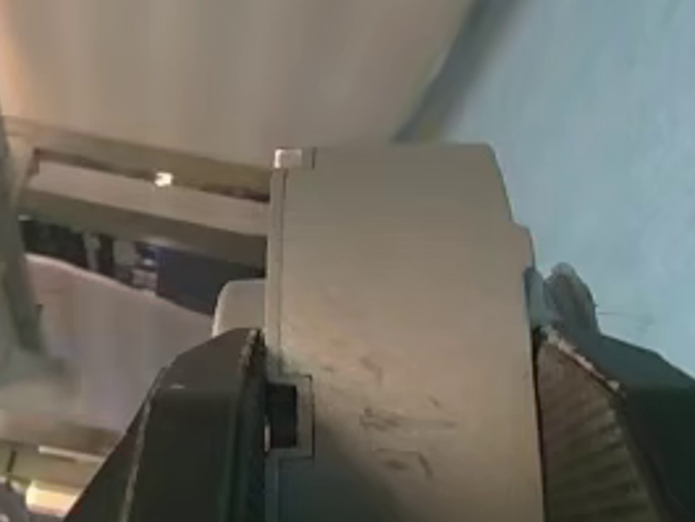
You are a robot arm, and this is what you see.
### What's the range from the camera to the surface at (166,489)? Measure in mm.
71 mm

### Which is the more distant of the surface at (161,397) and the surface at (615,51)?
the surface at (615,51)

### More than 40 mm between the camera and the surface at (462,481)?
yes

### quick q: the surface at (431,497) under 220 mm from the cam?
yes

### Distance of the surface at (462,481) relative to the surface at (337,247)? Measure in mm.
26 mm

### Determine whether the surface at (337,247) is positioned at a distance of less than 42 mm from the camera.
no

